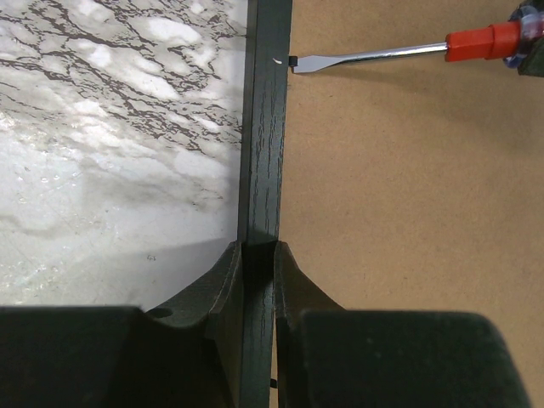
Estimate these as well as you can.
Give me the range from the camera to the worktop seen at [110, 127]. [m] 0.131
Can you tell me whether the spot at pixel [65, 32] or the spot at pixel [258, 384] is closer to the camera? spot at pixel [65, 32]
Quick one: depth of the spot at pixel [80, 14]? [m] 0.123
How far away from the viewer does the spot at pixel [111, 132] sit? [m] 0.132
